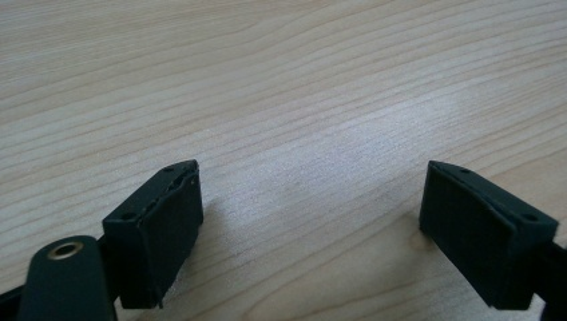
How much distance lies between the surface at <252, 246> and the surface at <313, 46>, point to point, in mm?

It's about 102 mm.

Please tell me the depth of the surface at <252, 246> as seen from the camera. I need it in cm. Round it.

10 cm, roughly.

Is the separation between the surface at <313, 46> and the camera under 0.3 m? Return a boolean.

true

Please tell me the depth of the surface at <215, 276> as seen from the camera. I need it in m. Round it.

It's about 0.09 m away.

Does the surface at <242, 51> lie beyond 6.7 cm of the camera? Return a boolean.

true

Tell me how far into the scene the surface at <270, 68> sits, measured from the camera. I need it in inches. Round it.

About 5 in from the camera.

